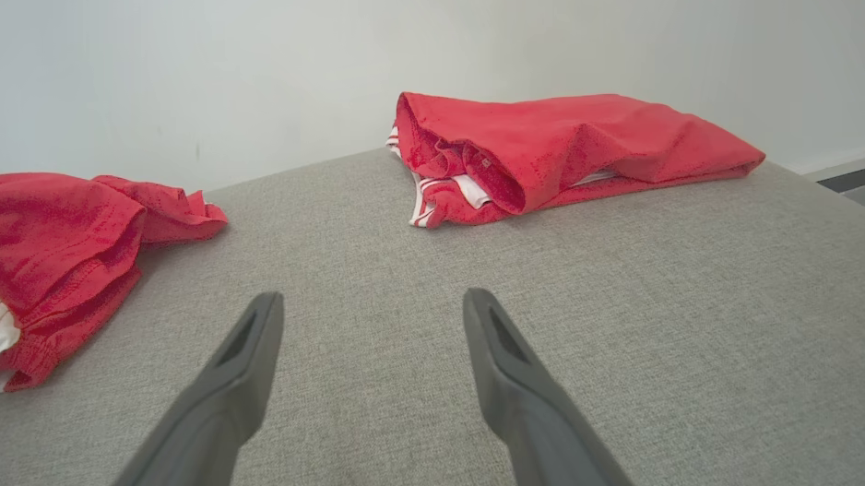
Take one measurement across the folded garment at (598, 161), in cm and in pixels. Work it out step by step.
True size ≈ 23.3 cm
Edges: (402, 160), (761, 163)
Apparent size = sqrt((761 - 402)^2 + (163 - 160)^2) = 359 px
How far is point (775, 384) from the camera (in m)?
0.16
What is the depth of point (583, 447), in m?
0.07
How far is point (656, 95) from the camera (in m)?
0.61
